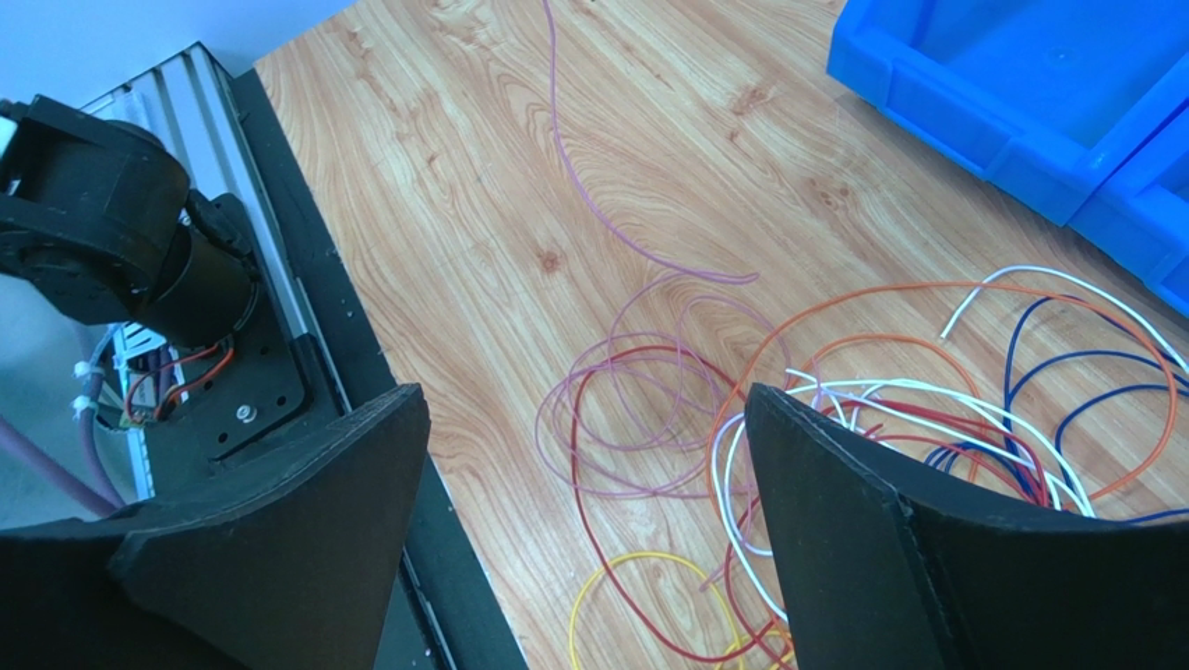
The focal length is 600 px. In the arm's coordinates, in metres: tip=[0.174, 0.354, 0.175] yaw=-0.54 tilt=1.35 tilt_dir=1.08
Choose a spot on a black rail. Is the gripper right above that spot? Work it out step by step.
Black rail: at (324, 282)
Where the gripper would land: (656, 516)
Offset right in the picture ≈ -0.218 m
Offset up in the picture ≈ 0.162 m
Picture right, in the arm's axes = (cos(yaw), sin(yaw)) = (cos(-0.54), sin(-0.54)) = (0.858, -0.514)
Picture up, in the arm's axes = (-sin(yaw), cos(yaw)) = (0.514, 0.858)
Move = offset right × picture right + offset up × picture up = -0.218 × (0.858, -0.514) + 0.162 × (0.514, 0.858) = (-0.104, 0.251) m
Target = tip + move = (0.174, 0.354) + (-0.104, 0.251) = (0.070, 0.605) m
Length of the move = √((-0.104)² + 0.251²) = 0.272 m
Lined up (within 0.02 m)? 0.272 ≥ 0.02, so no
